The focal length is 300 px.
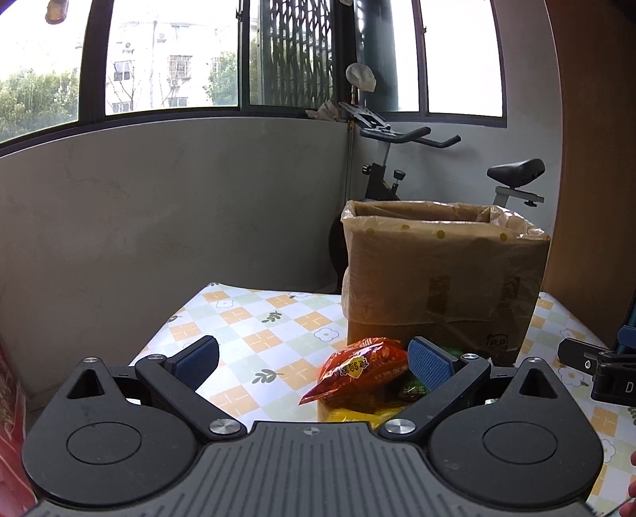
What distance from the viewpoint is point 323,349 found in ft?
1.532

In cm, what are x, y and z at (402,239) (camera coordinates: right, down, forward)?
(8.8, -2.7, 29.4)

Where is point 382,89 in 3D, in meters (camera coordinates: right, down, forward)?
(0.395, -1.047, 1.515)

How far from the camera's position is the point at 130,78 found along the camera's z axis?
2.833 ft

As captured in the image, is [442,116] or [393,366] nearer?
[393,366]

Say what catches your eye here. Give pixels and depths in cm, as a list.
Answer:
- checked counter (254, 326): 53.5 cm

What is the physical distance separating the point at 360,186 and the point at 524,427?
1650 mm

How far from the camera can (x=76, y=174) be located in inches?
28.54

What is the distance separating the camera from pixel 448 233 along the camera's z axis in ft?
0.938

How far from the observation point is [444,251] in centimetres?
28.9

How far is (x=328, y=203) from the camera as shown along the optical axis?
5.237 feet

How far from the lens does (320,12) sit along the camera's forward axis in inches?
56.83

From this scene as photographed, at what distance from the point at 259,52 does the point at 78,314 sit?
4.937 feet

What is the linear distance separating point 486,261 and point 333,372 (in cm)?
20.3

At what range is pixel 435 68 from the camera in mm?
1243

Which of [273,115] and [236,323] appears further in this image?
[273,115]

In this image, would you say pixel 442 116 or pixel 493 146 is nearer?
pixel 493 146

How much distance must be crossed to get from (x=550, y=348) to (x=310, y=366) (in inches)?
17.32
